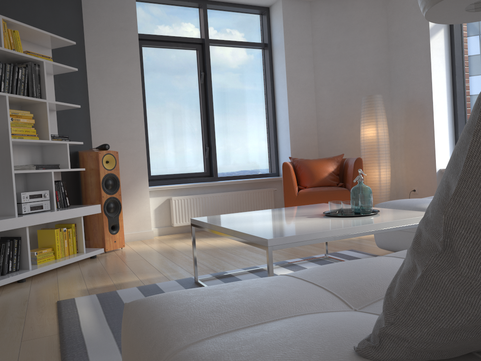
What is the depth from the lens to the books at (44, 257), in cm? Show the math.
Edges: (30, 259), (54, 255)
True size parallel to the image plane ≈ 20.1 cm
Size in the image = √((54 - 30)² + (259 - 255)²) = 24 px
Focal length ≈ 420 px
Depth = focal length × true size / size in the image = 420 × 20.1 / 24 = 351.8 cm
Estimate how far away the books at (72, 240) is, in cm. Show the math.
Edges: (73, 223), (73, 253)
True size parallel to the image plane ≈ 27.5 cm
Size in the image = 253 - 223 = 30 px
Depth = focal length × true size / size in the image = 420 × 27.5 / 30 = 385.0 cm
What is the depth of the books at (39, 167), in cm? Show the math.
Edges: (14, 167), (59, 166)
True size parallel to the image plane ≈ 39.7 cm
Size in the image = √((59 - 14)² + (167 - 166)²) = 45 px
Depth = focal length × true size / size in the image = 420 × 39.7 / 45 = 370.5 cm
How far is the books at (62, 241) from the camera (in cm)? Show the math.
Edges: (61, 228), (63, 257)
True size parallel to the image plane ≈ 25.7 cm
Size in the image = √((63 - 61)² + (257 - 228)²) = 29 px
Depth = focal length × true size / size in the image = 420 × 25.7 / 29 = 372.2 cm
